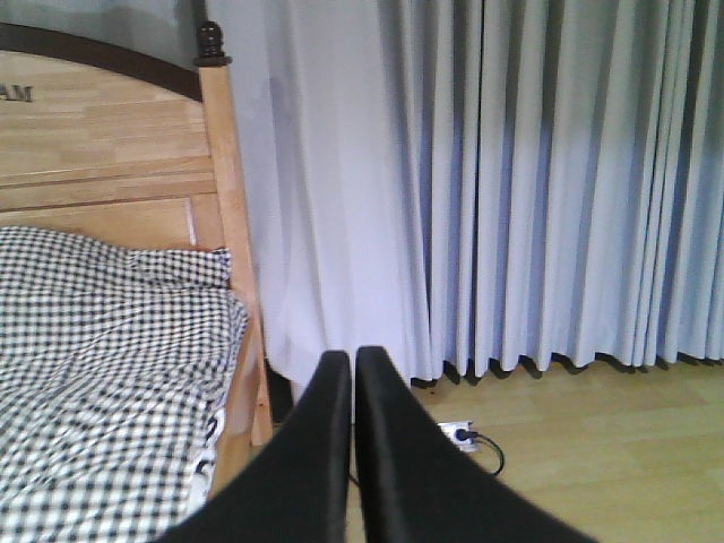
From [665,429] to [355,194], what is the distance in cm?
109.0

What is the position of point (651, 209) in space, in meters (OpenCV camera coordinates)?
(0.893, -0.114, 1.690)

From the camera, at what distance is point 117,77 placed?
4.237 ft

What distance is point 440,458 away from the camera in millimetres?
77

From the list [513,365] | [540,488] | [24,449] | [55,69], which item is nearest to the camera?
[24,449]

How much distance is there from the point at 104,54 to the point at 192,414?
0.868 m

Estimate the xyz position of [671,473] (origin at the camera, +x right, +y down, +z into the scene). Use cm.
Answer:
(80.8, 56.9, 143.3)

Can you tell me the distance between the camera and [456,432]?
1577mm

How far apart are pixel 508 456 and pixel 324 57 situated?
3.797ft

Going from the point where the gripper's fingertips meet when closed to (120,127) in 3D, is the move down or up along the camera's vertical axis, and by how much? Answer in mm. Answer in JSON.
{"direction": "up", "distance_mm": 313}

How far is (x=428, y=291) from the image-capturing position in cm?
174.2

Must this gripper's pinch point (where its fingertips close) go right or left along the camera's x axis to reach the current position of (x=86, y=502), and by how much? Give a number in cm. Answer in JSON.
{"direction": "left", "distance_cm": 30.9}

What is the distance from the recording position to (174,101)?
1316mm

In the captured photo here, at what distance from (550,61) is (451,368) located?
101.6 cm

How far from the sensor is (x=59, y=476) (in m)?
0.701

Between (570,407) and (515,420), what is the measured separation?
187 millimetres

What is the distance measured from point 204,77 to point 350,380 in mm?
1301

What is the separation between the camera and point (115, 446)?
29.61 inches

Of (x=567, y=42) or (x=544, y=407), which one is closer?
(x=567, y=42)

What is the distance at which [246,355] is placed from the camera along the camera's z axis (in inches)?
50.51

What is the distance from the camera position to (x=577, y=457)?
1506 mm

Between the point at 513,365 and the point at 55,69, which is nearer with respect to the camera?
the point at 55,69

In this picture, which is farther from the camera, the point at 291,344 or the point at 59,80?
the point at 291,344

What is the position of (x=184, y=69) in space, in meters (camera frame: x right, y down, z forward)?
(-0.382, -0.412, 1.300)

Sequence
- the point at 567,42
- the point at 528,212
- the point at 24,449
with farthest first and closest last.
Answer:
the point at 528,212 > the point at 567,42 > the point at 24,449

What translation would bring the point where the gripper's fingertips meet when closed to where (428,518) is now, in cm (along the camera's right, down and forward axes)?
(0.8, 0.0, -5.8)

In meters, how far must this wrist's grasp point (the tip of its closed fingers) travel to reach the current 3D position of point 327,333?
1.425
